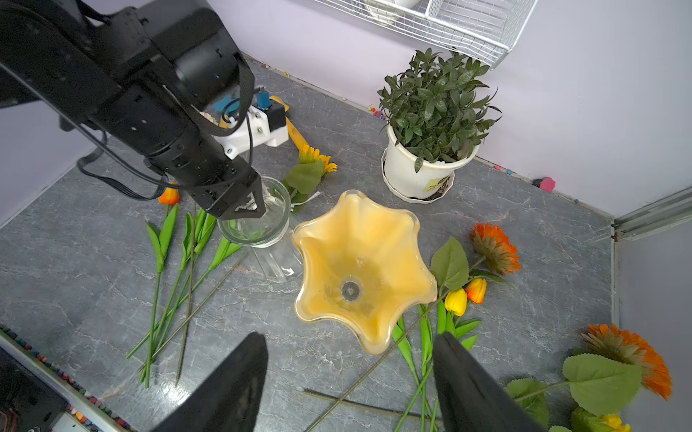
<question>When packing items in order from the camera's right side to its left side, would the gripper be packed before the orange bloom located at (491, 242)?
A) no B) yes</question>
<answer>A</answer>
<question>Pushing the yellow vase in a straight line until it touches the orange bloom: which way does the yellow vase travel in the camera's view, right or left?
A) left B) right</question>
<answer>B</answer>
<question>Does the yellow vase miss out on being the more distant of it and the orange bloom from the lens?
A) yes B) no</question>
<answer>A</answer>
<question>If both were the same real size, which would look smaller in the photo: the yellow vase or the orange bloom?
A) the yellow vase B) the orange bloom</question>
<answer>B</answer>
